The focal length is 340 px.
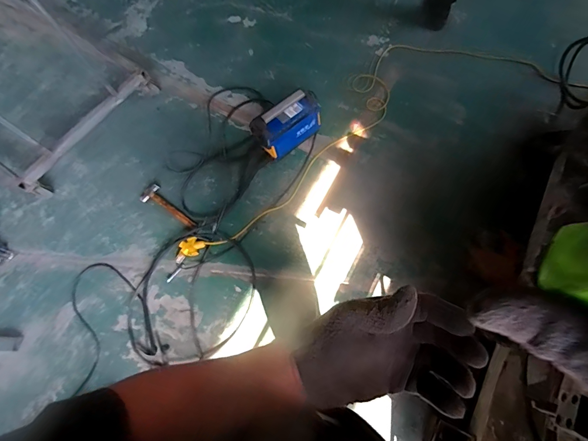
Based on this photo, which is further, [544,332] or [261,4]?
[261,4]

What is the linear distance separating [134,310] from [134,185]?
61.0cm

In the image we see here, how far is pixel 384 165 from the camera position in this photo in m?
1.643

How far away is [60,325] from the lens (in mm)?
1552

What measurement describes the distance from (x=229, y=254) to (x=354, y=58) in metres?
1.290

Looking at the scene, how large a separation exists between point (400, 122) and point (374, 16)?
0.791 meters

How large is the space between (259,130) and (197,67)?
0.759 metres

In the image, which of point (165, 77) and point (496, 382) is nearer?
point (496, 382)

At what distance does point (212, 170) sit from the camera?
173.4 cm

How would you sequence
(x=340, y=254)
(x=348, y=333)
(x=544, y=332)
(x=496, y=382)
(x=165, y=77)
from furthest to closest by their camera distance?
(x=165, y=77), (x=340, y=254), (x=496, y=382), (x=348, y=333), (x=544, y=332)

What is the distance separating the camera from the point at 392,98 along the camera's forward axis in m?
1.779

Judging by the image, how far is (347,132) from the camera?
1709mm

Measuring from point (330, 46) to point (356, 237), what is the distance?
1.193 meters

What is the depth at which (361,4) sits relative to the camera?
2.054 m

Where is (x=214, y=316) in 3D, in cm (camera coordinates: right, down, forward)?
(-33.4, 41.2, 148.9)

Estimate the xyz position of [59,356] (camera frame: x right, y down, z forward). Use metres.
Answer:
(-0.969, 0.566, 1.518)

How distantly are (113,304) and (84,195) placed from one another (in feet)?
1.907

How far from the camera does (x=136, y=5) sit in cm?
214.7

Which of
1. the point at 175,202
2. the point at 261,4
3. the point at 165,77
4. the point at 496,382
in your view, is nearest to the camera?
the point at 496,382

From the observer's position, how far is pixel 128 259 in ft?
5.346

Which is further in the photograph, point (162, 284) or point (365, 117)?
point (365, 117)

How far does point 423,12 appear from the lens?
194.2 centimetres

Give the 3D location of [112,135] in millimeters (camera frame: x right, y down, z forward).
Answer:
(-923, -438, 1842)
